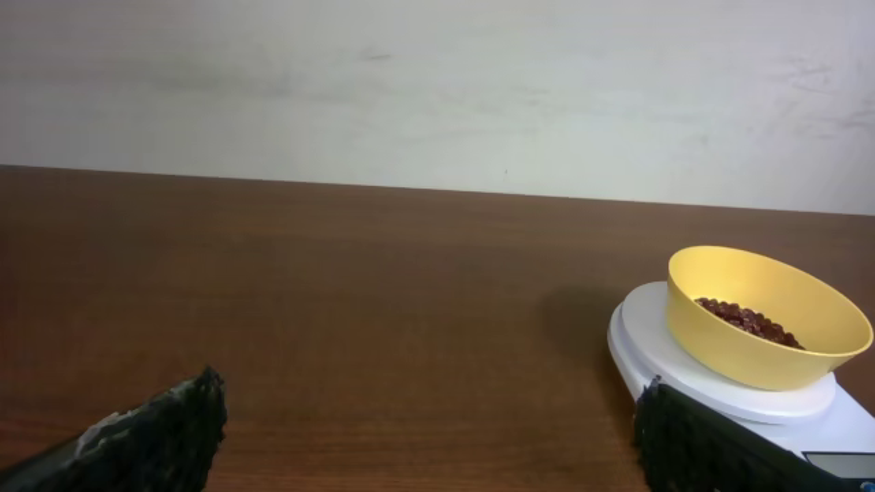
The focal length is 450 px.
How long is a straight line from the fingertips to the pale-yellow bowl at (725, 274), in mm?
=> 346 millimeters
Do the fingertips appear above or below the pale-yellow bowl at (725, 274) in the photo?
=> below
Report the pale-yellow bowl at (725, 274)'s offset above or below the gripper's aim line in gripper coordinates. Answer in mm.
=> down: 103 millimeters
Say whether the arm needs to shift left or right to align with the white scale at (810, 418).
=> right
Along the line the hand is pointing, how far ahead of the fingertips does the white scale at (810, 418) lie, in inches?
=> 5.3 inches
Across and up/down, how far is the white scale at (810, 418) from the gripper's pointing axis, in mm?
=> right: 239 millimeters, then down: 151 millimeters
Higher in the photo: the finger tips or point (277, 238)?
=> point (277, 238)
